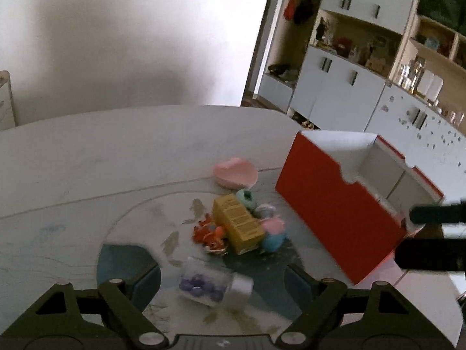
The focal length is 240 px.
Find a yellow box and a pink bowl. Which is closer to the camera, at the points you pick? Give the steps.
Yellow box: at (245, 232), depth ≈ 26.7 cm
Pink bowl: at (237, 172), depth ≈ 35.6 cm
Compare the depths: 26.7 < 35.6
Answer: yellow box
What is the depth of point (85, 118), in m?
0.457
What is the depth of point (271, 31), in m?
2.247
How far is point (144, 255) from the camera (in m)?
0.252
